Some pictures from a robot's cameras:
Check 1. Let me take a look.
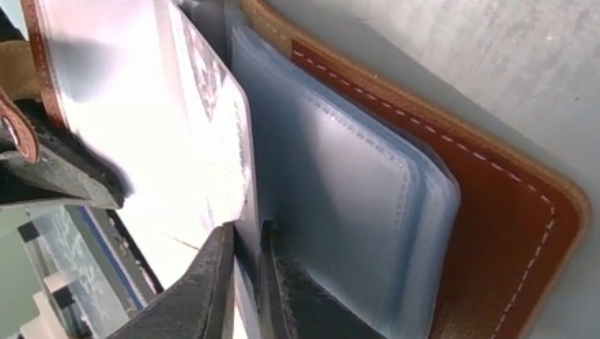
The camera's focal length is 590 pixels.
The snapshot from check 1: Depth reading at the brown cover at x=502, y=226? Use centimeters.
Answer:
~9.3 centimetres
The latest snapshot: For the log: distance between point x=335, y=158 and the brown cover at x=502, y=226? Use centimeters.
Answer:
~3.2 centimetres
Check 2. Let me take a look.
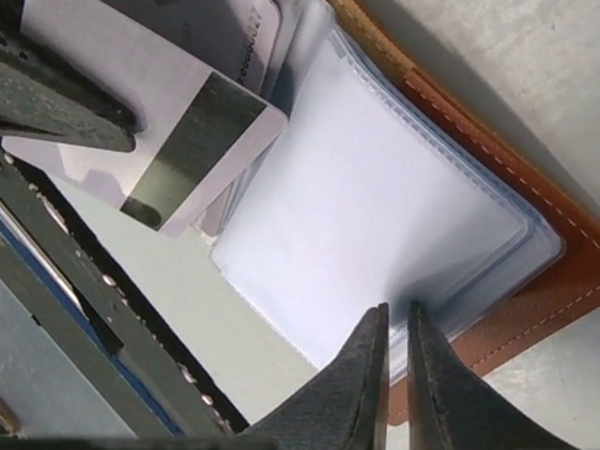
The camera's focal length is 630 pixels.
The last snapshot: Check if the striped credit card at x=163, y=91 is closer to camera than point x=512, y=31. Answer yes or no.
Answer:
no
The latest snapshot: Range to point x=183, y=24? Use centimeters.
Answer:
~14.5 centimetres
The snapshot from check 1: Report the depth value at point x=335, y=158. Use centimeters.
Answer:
~10.9 centimetres
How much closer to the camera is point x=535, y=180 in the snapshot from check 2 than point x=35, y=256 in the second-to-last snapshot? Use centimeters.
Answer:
77.5 centimetres
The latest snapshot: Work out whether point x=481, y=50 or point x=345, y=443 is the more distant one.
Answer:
point x=481, y=50
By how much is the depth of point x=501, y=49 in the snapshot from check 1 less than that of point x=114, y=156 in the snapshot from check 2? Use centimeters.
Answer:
8.7 centimetres
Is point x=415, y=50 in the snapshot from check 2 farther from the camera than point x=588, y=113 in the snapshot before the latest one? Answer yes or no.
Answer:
yes
